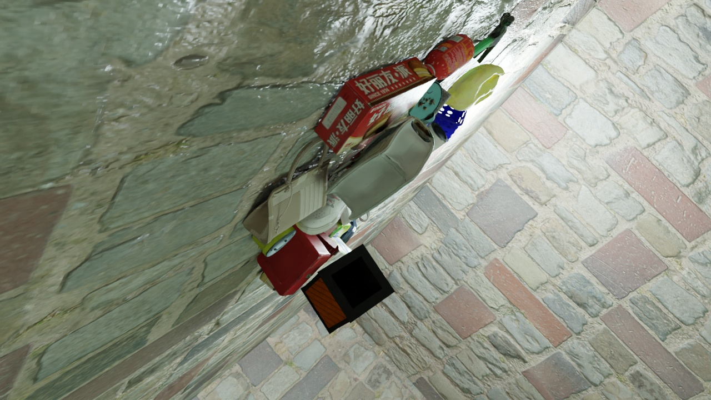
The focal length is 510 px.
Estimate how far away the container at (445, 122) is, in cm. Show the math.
Edges: (465, 110), (441, 138)
Actual size ≈ 10.1 cm
Apparent size = sqrt((465 - 441)^2 + (138 - 110)^2) = 37 px
Depth = focal length * actual size / apparent size = 510 * 10.1 / 37 = 139.2 cm
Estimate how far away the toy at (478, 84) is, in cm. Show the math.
Edges: (451, 108), (498, 65)
Actual size ≈ 15.7 cm
Apparent size = sqrt((498 - 451)^2 + (108 - 65)^2) = 64 px
Depth = focal length * actual size / apparent size = 510 * 15.7 / 64 = 125.1 cm
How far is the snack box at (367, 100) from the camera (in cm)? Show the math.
Edges: (321, 139), (417, 57)
Actual size ≈ 21.5 cm
Apparent size = sqrt((417 - 321)^2 + (139 - 57)^2) = 126 px
Depth = focal length * actual size / apparent size = 510 * 21.5 / 126 = 87.0 cm
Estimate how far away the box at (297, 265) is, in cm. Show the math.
Edges: (267, 285), (320, 234)
Actual size ≈ 17.7 cm
Apparent size = sqrt((320 - 267)^2 + (285 - 234)^2) = 74 px
Depth = focal length * actual size / apparent size = 510 * 17.7 / 74 = 122.0 cm
